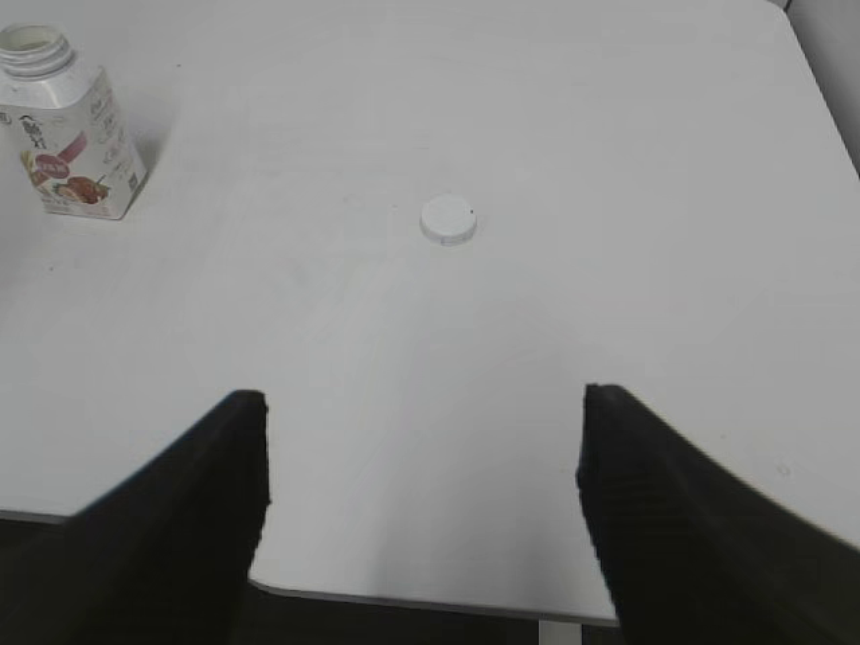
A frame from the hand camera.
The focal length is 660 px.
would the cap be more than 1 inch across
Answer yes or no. yes
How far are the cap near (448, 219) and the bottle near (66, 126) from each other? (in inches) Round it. 10 inches
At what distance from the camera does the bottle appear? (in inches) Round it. 16 inches
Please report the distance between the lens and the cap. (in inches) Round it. 18 inches
